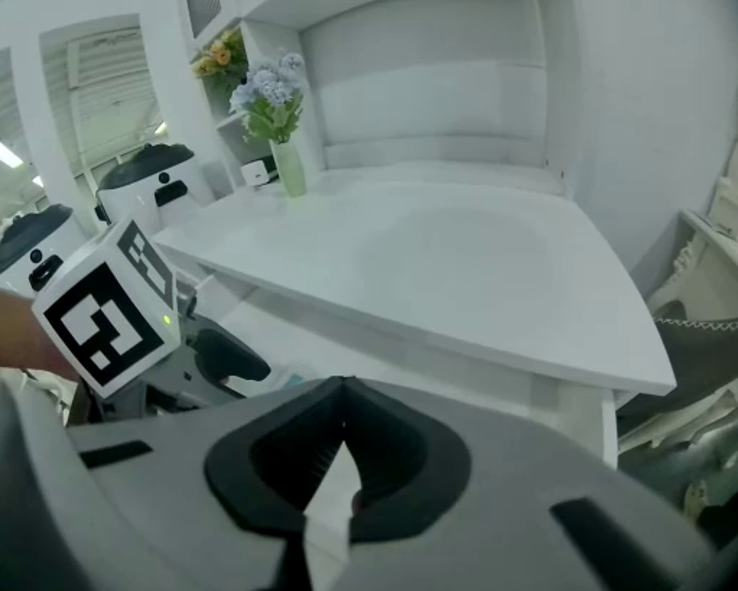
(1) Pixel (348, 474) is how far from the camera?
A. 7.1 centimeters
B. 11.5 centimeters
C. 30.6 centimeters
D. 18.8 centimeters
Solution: D.
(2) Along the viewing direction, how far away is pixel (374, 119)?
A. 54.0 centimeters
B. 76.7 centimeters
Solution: A.
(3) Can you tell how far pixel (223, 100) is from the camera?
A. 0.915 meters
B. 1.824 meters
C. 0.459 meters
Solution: C.
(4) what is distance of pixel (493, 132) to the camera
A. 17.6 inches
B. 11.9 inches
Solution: A.
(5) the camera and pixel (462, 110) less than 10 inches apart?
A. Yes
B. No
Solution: B.
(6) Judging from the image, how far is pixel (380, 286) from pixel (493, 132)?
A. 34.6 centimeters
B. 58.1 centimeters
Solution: B.
